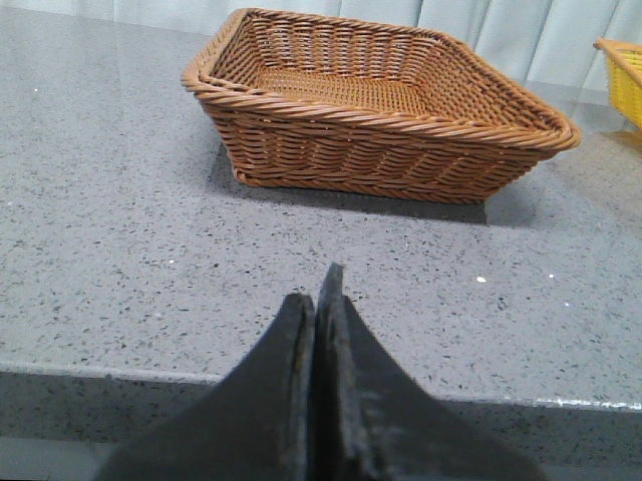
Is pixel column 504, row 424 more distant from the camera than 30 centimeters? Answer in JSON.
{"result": false}

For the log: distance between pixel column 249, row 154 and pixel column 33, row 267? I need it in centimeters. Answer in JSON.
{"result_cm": 12.9}

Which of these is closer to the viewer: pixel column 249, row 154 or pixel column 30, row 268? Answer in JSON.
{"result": "pixel column 30, row 268"}

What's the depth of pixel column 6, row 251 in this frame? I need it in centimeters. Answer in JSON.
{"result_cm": 22.8}

